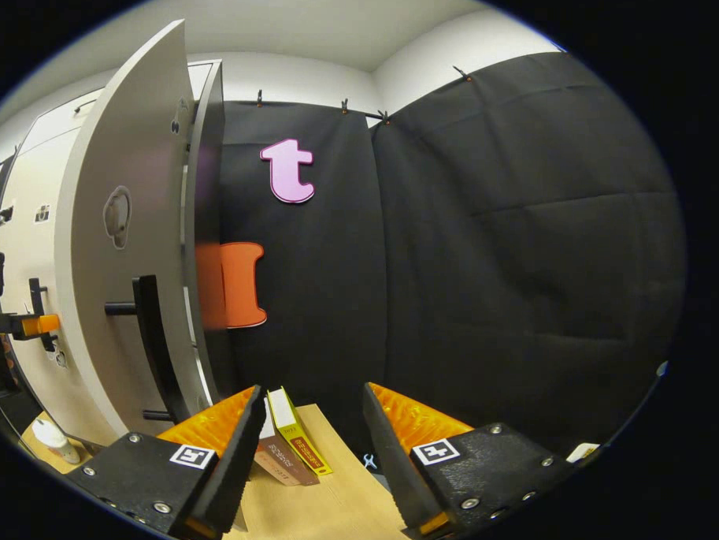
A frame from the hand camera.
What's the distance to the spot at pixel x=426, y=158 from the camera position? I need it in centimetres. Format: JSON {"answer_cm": 85.0}
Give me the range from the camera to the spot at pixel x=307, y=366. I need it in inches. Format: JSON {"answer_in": 35.8}
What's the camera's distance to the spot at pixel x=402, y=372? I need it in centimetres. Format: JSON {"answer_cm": 96.5}
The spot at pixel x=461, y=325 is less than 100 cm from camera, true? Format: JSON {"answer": true}
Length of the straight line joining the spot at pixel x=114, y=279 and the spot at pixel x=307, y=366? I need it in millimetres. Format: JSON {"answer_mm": 900}
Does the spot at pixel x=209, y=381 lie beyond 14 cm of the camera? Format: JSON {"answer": true}
